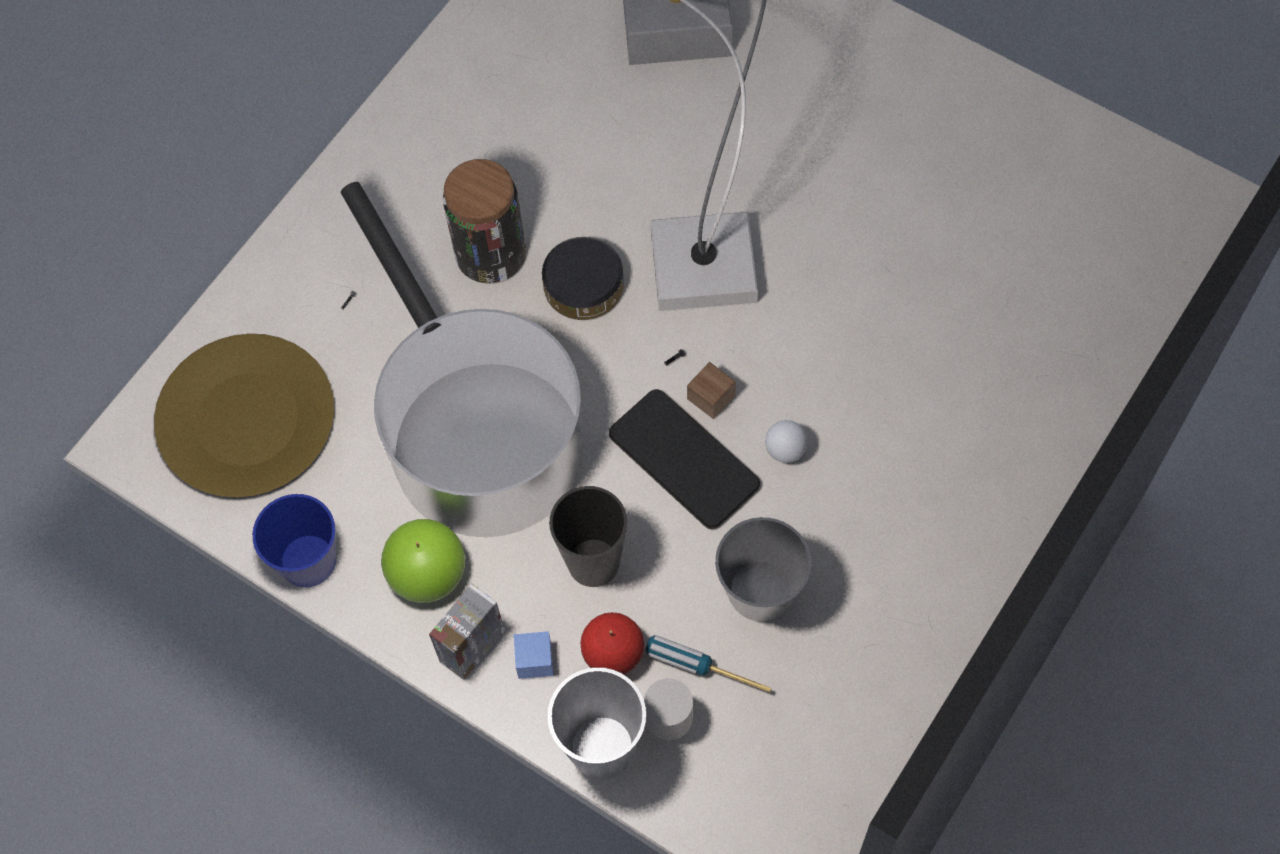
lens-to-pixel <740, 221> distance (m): 2.06
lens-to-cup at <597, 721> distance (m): 1.86
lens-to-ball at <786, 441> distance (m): 1.94
